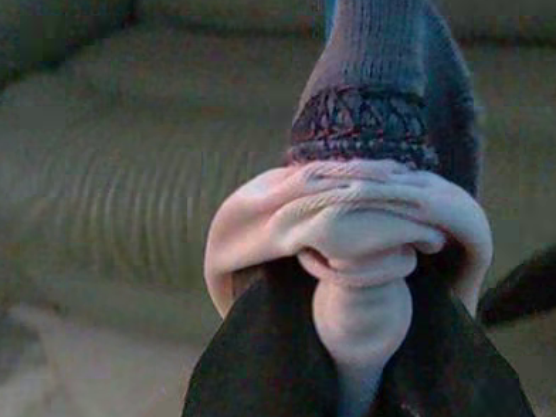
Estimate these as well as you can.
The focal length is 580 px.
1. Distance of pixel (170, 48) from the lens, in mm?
Maybe 892 mm.
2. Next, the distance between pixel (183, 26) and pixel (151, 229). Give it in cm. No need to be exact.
The distance is about 48 cm.
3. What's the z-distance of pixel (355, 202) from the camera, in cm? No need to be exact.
6 cm.
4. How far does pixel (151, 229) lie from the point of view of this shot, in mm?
638 mm.
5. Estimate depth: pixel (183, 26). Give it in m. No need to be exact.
The camera is 0.99 m from pixel (183, 26).
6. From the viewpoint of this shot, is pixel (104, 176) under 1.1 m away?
Yes
